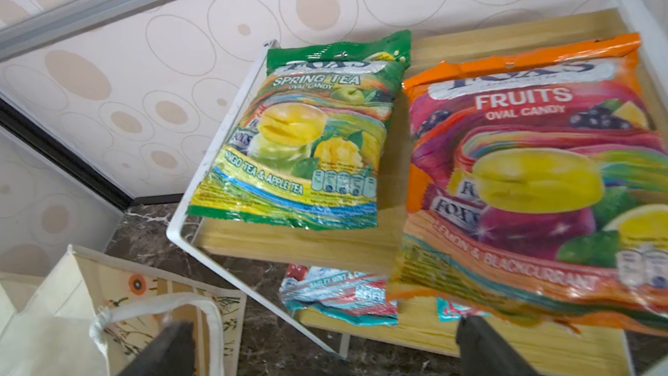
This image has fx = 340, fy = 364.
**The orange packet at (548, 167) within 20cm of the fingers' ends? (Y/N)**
Y

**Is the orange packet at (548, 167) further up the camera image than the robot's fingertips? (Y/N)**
Y

